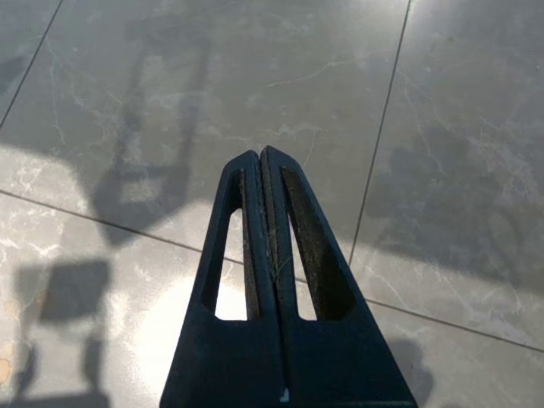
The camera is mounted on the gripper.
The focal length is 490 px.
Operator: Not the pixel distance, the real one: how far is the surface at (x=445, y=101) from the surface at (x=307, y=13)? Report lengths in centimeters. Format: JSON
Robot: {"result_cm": 26.7}
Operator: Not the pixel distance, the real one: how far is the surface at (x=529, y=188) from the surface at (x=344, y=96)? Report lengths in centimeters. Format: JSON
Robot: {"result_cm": 29.7}
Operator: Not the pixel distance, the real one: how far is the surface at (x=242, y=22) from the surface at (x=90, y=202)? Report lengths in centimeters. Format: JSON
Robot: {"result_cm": 39.2}
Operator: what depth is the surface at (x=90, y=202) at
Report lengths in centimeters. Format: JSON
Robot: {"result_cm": 72.1}
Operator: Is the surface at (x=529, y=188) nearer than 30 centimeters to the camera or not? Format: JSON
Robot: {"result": false}
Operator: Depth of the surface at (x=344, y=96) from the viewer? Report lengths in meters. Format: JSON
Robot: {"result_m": 0.772}
